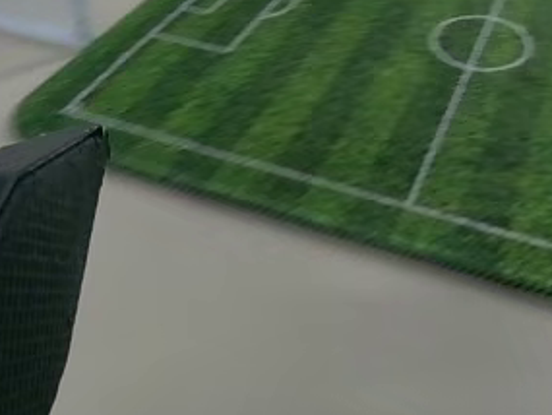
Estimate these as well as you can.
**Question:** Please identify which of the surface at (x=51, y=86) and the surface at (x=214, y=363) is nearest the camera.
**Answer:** The surface at (x=214, y=363)

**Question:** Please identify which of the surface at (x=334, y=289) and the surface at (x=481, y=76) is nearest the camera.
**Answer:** The surface at (x=334, y=289)

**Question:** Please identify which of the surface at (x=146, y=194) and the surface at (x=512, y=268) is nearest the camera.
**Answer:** The surface at (x=512, y=268)

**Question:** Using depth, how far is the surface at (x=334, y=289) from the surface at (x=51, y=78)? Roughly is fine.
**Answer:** 119 millimetres

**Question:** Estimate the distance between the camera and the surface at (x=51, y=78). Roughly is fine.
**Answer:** 237 millimetres

